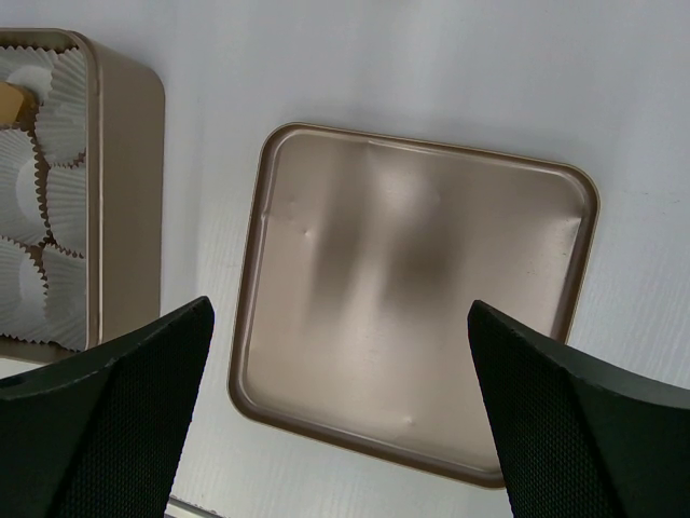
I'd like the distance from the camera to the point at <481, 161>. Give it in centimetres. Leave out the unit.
22.8
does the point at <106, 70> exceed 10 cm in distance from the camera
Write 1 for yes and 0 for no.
1
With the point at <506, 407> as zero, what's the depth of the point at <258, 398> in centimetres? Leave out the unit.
15.9
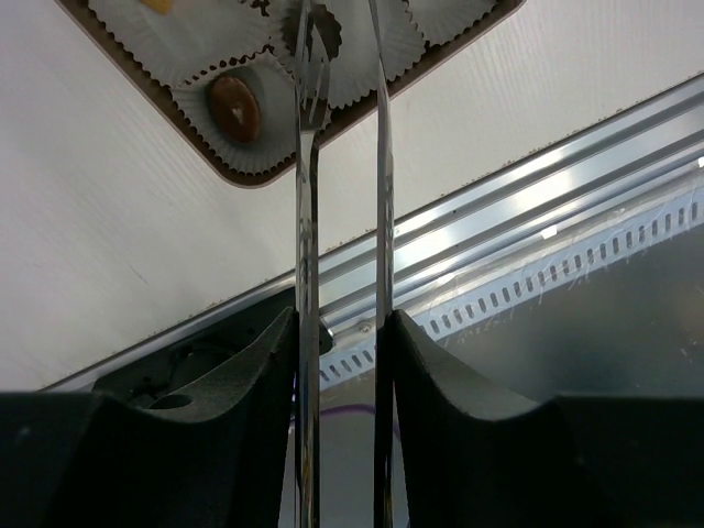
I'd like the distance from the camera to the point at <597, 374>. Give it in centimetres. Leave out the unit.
45.3
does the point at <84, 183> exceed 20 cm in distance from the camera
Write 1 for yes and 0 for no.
1
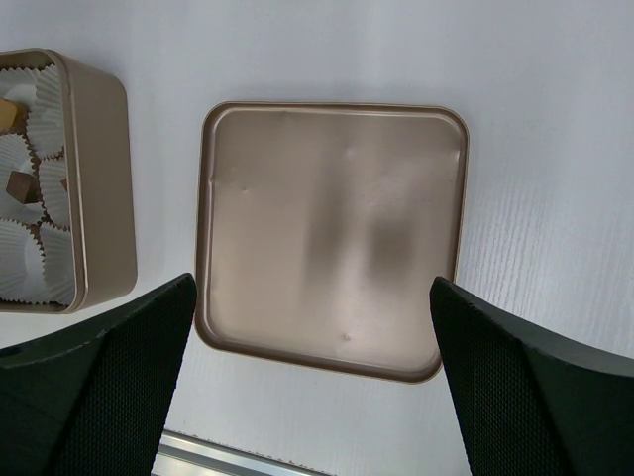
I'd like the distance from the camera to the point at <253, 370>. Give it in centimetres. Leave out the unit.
30.1
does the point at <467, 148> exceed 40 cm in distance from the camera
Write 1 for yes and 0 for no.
0
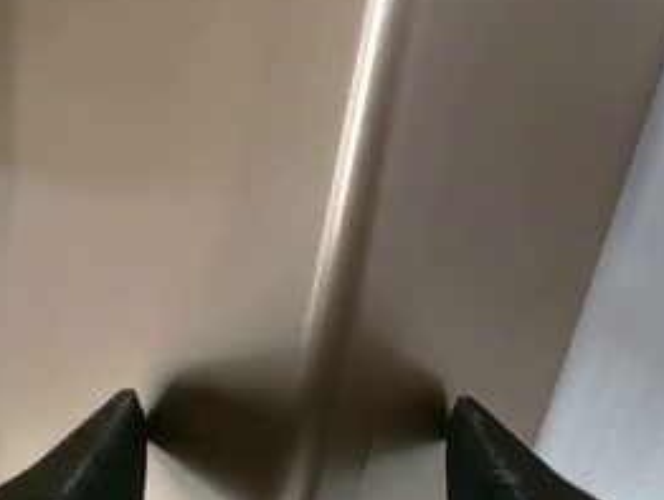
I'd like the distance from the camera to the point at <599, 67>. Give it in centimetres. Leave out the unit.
13.6
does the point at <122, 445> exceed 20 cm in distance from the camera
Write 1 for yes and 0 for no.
0
